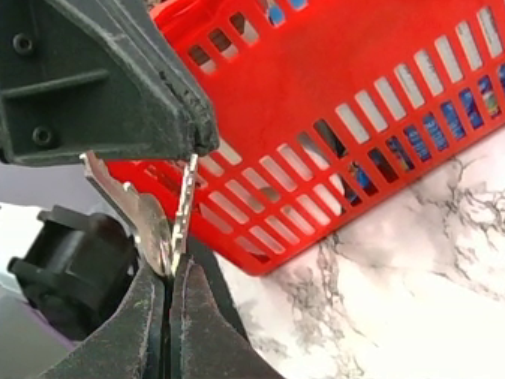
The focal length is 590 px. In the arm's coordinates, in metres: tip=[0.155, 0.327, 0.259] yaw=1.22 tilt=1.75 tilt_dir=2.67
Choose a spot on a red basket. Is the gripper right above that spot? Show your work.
Red basket: at (352, 66)
Spot straight below the gripper: below the image
Error right in the image ≈ 0.055 m
Error up in the image ≈ 0.243 m
Image right, in the arm's axes = (cos(yaw), sin(yaw)) = (cos(1.22), sin(1.22)) = (0.344, 0.939)
Image up, in the arm's axes = (-sin(yaw), cos(yaw)) = (-0.939, 0.344)
Move = error right · image right + error up · image up = 0.055 · (0.344, 0.939) + 0.243 · (-0.939, 0.344) = (-0.209, 0.135) m
Target = tip + move = (0.155, 0.327) + (-0.209, 0.135) = (-0.054, 0.462) m
Length of the move = √((-0.209)² + 0.135²) = 0.249 m
Lined up (within 0.02 m)? 0.249 ≥ 0.02, so no
